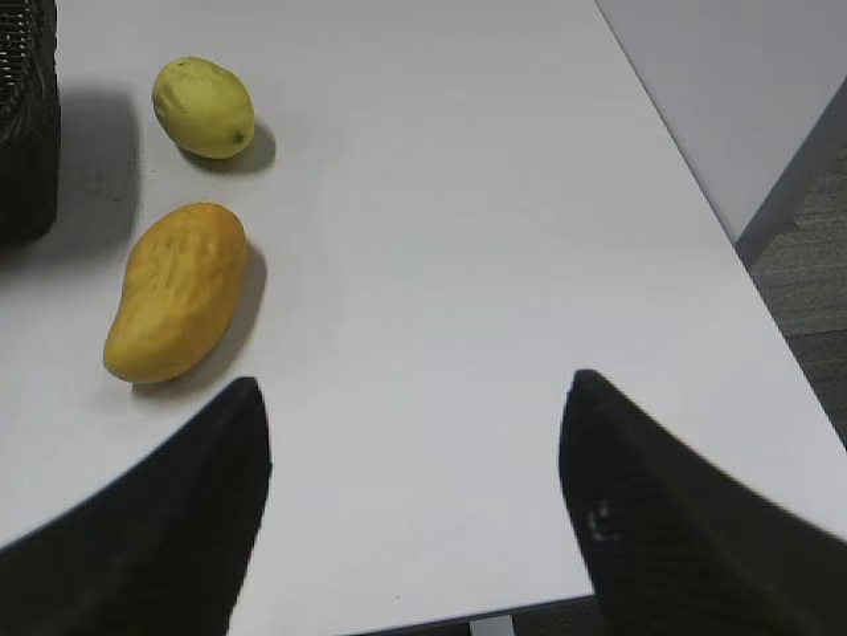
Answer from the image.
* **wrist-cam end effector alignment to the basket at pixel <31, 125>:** left: 21.4 cm, then up: 0.7 cm
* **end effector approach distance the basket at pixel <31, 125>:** 28.1 cm
